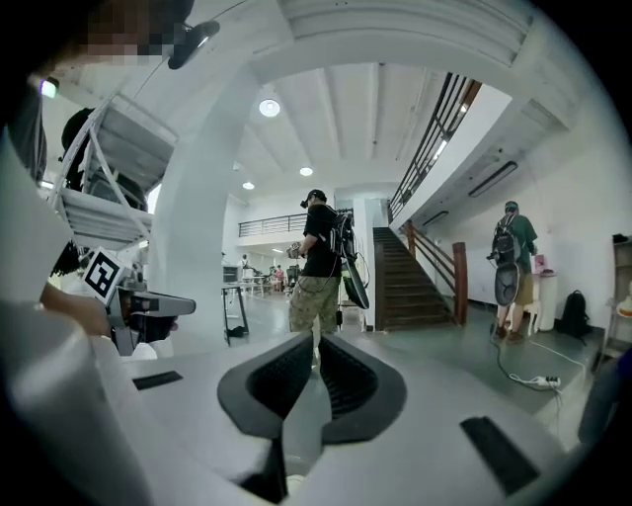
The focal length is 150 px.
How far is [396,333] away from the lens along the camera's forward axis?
184.4cm

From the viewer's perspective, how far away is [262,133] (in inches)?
169.46

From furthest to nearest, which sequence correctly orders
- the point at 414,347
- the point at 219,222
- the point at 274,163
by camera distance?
the point at 274,163 → the point at 414,347 → the point at 219,222

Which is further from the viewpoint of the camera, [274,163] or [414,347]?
[274,163]

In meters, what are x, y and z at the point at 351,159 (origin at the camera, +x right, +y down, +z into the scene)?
(1.644, -4.575, 6.416)

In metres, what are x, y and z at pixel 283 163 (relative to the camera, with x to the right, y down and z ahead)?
(-1.514, -4.097, 6.053)

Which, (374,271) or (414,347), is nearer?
(414,347)

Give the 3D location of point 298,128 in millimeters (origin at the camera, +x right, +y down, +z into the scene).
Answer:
(-672, -4528, 4432)

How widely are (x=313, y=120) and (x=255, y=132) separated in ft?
6.916

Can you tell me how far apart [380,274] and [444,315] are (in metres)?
1.451

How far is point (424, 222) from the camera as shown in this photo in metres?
4.320

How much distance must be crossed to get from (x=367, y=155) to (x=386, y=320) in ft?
22.618

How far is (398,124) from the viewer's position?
4.131 m

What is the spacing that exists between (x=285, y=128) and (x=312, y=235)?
5275 mm

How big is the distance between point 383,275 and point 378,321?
0.717 metres

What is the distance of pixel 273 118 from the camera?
3753 mm

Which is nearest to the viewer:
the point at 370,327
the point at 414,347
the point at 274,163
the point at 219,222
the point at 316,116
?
the point at 219,222

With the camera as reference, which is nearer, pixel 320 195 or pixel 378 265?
pixel 320 195

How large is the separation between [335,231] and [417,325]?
7.004ft

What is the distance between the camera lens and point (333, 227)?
131.3cm

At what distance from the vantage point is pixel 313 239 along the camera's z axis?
1326mm

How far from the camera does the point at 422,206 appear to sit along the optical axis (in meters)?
3.075

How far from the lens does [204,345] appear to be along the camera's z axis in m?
0.468
